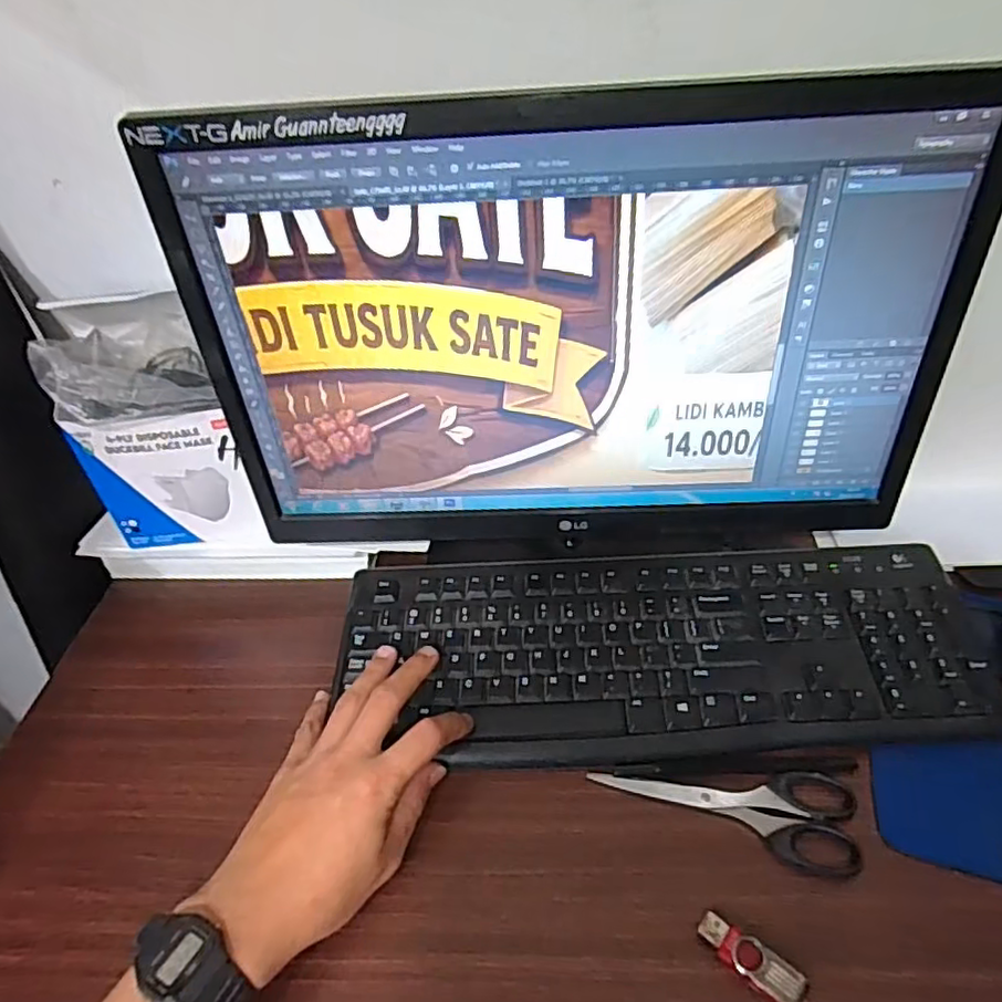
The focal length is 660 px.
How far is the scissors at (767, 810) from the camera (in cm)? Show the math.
Edge pixels: (599, 772), (844, 878)
Real span across the line of sight: about 15.7 cm
Span in pixels = sqrt((844 - 599)^2 + (878 - 772)^2) = 267 px
Distance from the camera = focal length * real span / span in pixels = 660 * 15.7 / 267 = 38.8 cm
